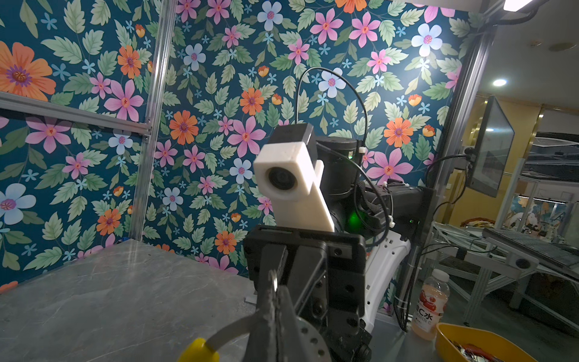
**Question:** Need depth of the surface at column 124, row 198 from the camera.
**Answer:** 744 mm or so.

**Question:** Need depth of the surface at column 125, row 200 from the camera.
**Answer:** 753 mm or so.

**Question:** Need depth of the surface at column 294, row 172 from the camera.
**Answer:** 129 mm or so.

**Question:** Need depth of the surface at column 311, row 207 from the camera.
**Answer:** 162 mm or so.

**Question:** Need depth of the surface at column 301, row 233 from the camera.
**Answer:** 171 mm or so.

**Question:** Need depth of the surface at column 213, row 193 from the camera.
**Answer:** 771 mm or so.

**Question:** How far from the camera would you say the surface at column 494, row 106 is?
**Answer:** 477 mm.

